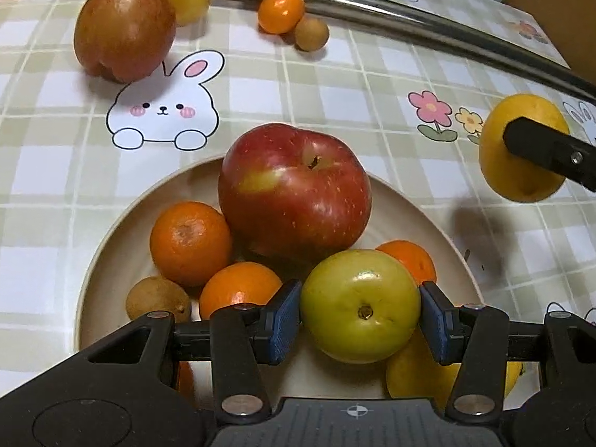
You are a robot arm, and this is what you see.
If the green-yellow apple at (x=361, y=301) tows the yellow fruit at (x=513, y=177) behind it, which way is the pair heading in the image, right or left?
left
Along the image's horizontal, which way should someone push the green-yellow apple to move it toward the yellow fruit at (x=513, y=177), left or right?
right
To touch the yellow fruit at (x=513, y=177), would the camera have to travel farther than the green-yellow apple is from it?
yes
